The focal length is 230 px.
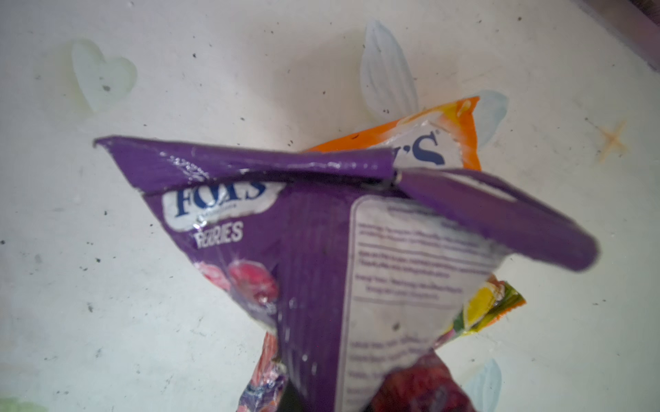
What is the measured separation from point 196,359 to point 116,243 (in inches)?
3.51

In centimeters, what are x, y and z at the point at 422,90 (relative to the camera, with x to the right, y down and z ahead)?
(6.4, -7.7, 14.7)

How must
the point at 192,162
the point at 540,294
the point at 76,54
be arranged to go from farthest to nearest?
1. the point at 540,294
2. the point at 76,54
3. the point at 192,162

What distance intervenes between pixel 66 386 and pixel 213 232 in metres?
0.195

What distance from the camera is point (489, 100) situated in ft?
0.501

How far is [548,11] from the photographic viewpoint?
14.8cm

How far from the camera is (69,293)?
5.72 inches

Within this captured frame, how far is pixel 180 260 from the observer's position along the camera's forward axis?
0.149 metres

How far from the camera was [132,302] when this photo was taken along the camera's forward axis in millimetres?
150

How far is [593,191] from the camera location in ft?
0.562

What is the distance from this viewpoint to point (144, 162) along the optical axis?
0.065 m

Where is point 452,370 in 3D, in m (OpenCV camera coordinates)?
(0.103, 0.113, 0.184)

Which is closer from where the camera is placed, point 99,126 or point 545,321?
point 99,126

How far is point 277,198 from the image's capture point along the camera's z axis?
0.067 m

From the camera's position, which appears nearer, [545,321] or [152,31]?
[152,31]

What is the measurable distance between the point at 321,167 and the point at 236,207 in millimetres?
27

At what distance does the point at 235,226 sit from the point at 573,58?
0.234 metres

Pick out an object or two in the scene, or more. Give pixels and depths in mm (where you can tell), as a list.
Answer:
- purple packet (304,249)
- green-yellow packet (490,307): 133 mm
- orange-and-white packet (439,143): 115 mm
